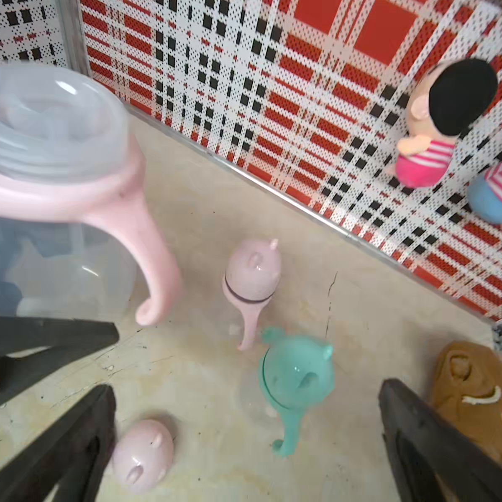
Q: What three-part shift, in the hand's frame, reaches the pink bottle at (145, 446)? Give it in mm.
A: 110 to the left, 232 down, 121 forward
